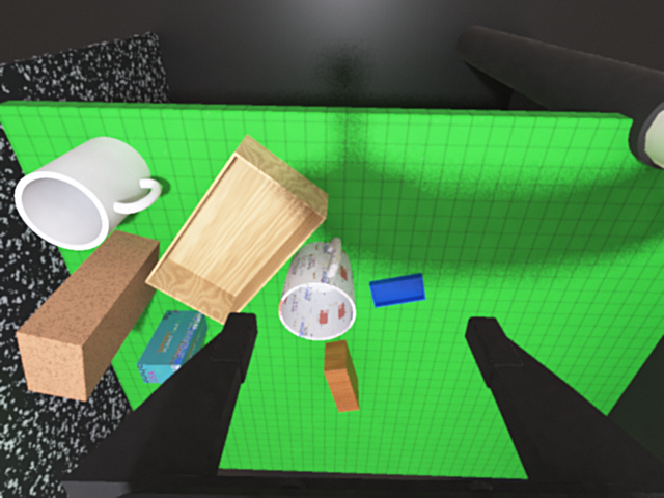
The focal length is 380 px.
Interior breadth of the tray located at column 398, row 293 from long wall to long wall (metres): 0.037
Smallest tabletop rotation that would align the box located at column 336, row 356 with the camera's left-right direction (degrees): 77
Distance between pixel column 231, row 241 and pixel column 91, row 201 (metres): 0.172
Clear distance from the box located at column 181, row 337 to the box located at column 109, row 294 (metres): 0.042
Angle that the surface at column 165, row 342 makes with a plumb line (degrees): 0
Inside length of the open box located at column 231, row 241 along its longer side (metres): 0.217
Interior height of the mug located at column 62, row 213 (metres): 0.102
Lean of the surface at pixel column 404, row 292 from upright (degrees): 89
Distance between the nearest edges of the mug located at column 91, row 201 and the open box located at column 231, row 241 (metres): 0.039
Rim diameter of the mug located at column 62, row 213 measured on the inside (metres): 0.077
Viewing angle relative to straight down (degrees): 34
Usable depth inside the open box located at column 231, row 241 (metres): 0.058
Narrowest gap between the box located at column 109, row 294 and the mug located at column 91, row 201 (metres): 0.042
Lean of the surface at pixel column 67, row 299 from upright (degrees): 0
